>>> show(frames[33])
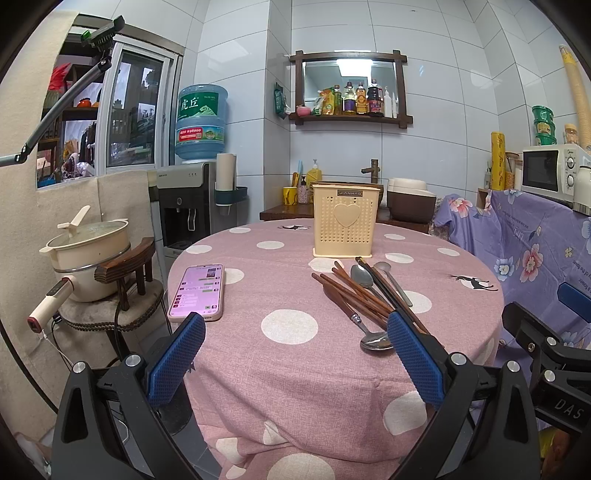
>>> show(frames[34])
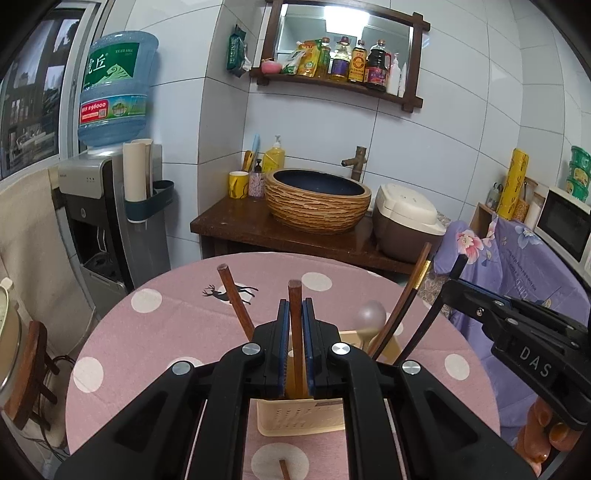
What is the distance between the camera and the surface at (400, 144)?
0.890 metres

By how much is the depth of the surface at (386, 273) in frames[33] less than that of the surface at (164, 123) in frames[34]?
0.194 metres

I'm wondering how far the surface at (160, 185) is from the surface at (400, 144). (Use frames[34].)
1.011 metres

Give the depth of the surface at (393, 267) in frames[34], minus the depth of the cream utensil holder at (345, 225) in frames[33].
0.192 metres

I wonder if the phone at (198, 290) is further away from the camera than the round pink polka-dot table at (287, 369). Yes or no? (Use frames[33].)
Yes

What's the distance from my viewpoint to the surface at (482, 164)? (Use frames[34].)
0.831 metres

